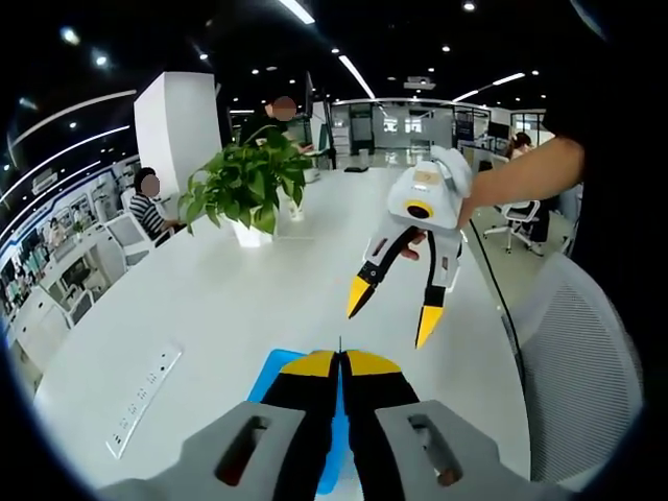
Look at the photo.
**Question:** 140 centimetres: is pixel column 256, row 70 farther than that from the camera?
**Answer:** Yep

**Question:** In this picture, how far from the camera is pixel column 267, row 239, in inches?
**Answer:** 25.7 inches

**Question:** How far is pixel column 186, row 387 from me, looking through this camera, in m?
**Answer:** 0.243 metres

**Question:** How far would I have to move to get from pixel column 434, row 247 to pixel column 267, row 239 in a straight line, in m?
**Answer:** 0.534 metres

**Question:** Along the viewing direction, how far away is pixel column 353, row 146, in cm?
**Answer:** 549.8 centimetres

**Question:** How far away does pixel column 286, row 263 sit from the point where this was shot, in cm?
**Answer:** 54.7 centimetres

